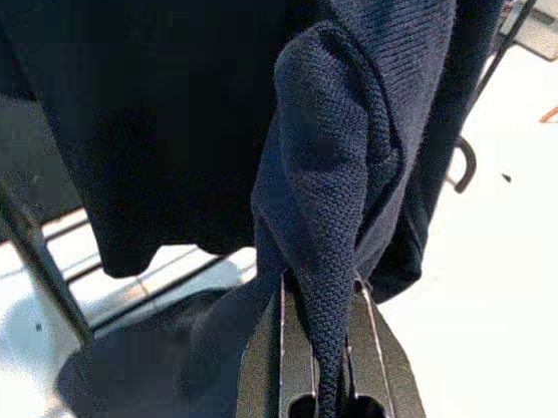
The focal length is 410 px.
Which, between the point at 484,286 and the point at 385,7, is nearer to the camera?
the point at 385,7

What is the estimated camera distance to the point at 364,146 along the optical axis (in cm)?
8.3

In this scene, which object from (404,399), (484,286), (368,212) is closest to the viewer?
(404,399)

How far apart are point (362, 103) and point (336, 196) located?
0.065 feet

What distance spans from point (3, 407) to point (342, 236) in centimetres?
80.9

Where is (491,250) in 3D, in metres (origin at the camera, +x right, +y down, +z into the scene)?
(0.512, 0.099, 0.968)

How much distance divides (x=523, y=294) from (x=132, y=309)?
83.4 centimetres

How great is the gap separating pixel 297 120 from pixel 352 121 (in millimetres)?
12

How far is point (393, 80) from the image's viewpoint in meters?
0.082

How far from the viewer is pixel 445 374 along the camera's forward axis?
75.3 cm

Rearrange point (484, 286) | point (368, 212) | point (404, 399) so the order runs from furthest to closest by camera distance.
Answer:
1. point (484, 286)
2. point (368, 212)
3. point (404, 399)

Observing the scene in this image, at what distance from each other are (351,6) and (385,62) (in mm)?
13

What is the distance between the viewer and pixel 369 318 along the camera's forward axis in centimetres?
8.0

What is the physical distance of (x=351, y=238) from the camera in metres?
0.080

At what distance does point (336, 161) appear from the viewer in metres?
0.081

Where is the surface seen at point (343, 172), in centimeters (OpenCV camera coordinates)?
(1.3, -0.7, 8.1)

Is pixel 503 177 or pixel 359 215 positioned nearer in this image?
pixel 359 215

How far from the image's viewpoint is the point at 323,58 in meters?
0.081

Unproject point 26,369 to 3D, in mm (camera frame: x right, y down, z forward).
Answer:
(-433, 276, 701)

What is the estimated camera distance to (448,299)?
0.863 m

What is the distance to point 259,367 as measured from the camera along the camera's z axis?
71 mm

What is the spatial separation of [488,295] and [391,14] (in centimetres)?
94.3

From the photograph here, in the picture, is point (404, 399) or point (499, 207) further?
point (499, 207)
